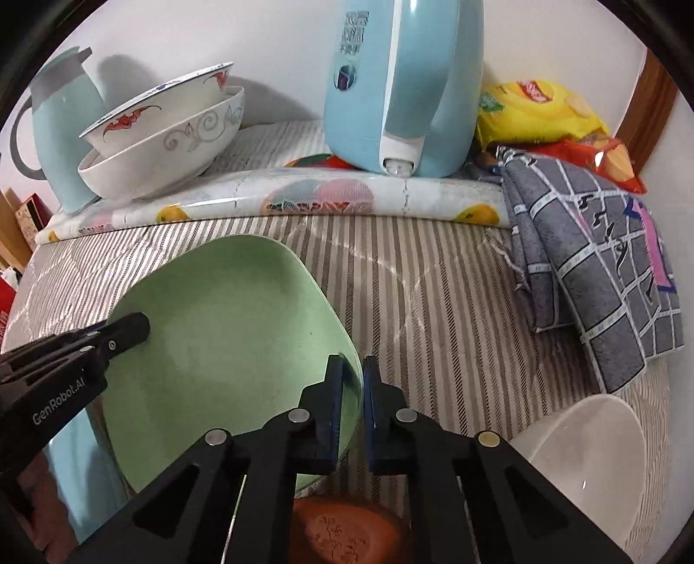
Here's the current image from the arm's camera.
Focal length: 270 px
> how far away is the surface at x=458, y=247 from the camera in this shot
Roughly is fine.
Approx. 19 centimeters
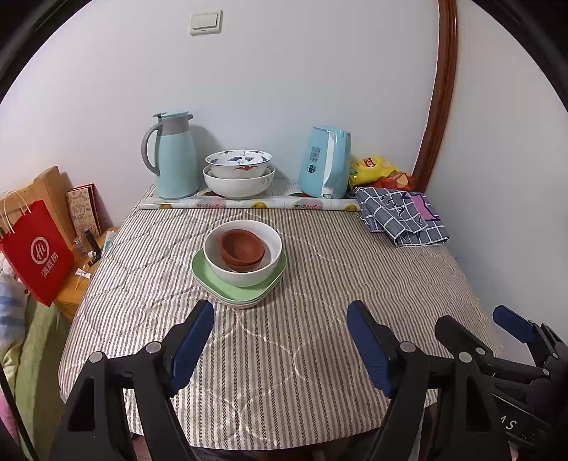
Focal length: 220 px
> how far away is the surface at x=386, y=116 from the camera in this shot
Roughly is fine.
Approx. 58 centimeters
